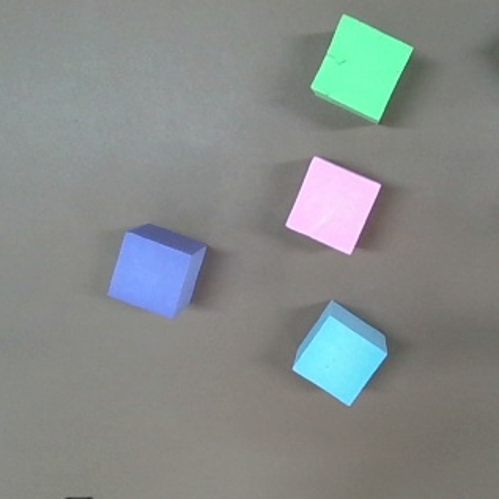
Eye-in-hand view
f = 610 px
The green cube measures 6 cm across.
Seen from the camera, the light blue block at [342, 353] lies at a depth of 53 cm.
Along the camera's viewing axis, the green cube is 47 cm out.
